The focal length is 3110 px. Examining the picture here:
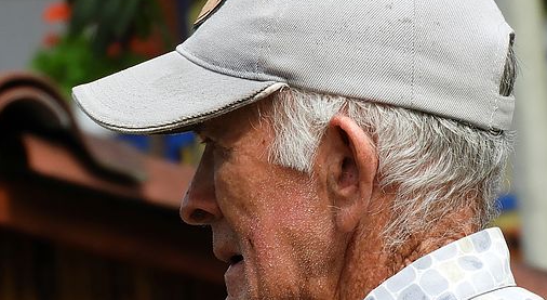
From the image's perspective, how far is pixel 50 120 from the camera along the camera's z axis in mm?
8329

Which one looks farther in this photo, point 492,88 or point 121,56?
point 121,56

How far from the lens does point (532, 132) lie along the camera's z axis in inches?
551

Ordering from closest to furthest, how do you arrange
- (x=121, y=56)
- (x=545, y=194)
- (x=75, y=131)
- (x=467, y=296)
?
1. (x=467, y=296)
2. (x=121, y=56)
3. (x=75, y=131)
4. (x=545, y=194)

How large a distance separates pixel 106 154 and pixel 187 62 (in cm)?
494

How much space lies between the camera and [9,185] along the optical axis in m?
8.49

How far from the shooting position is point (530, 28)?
13852 mm

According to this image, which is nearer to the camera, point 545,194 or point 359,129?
point 359,129

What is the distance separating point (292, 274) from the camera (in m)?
3.67

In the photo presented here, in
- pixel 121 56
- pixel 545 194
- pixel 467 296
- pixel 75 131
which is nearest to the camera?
pixel 467 296

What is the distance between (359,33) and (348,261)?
275mm

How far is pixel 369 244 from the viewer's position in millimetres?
3629

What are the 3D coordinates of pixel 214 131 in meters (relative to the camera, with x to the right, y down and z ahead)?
(-0.07, -0.02, 3.74)

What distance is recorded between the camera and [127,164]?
28.4 feet

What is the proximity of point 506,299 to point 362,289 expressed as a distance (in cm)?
25

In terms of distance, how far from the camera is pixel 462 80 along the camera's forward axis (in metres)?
3.60

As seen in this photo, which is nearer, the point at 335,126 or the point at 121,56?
the point at 335,126

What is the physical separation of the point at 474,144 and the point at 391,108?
12cm

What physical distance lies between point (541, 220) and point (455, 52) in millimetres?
10438

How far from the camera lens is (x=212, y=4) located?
3.82 meters

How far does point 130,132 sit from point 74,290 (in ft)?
18.7

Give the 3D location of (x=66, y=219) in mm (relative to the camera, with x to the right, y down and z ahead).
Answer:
(-582, 195, 8743)

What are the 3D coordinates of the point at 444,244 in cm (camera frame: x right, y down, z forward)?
(20, 11, 359)
